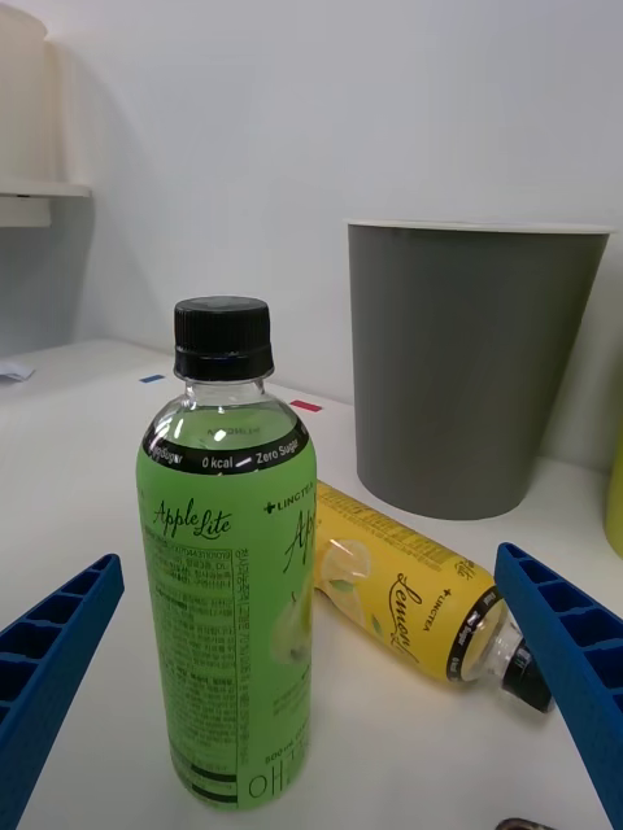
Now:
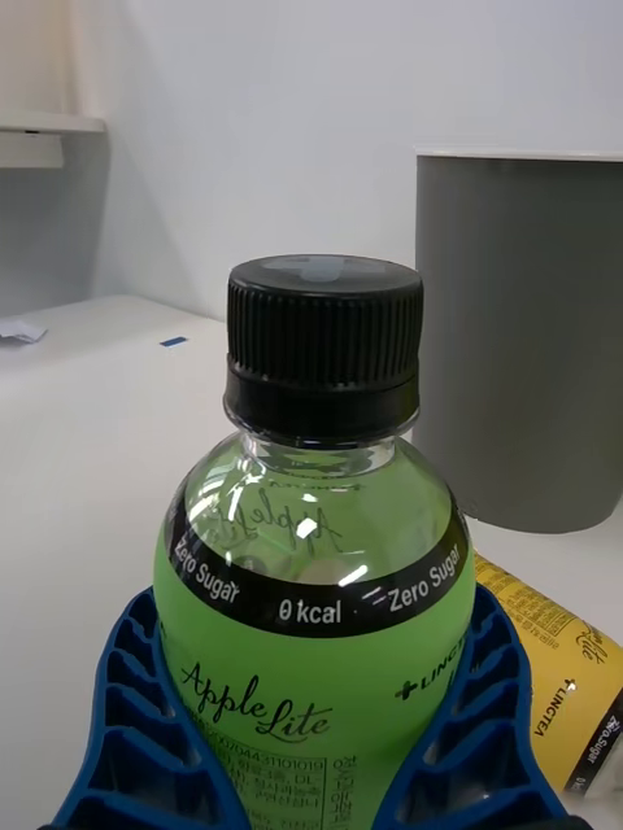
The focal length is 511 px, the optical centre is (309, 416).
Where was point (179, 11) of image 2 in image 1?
[158, 100]
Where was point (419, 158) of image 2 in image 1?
[350, 226]
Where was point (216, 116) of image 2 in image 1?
[189, 184]
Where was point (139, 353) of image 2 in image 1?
[121, 388]
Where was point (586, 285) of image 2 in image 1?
[468, 318]
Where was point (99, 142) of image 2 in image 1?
[83, 205]
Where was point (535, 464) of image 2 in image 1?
[448, 460]
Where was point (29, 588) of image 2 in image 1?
[35, 570]
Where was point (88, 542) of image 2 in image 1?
[83, 536]
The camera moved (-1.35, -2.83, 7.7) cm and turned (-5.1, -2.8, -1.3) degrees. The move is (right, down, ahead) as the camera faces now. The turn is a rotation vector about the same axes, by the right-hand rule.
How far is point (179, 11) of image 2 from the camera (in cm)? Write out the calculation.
Same point in image 1: (158, 100)
Lens distortion: too large to triangulate
Depth ≈ 59.3 cm
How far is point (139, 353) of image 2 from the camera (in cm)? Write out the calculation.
Same point in image 1: (121, 388)
Lens distortion: small
Corrected for the turn = (121, 388) rotated by (5.1, 2.8, 1.3) degrees = (148, 339)
Parallax in y = 339 - 353 = -14 px
Pixels from centre = 339 - 416 = -77 px
Depth = (focal length · move down - pixels from centre · move ahead) / parallax = (511 · (-2.83) - (-77) · 7.7) / (-14) = (-1446.13 - (-592.9)) / (-14) = -853.23 / (-14) = 60.9 cm
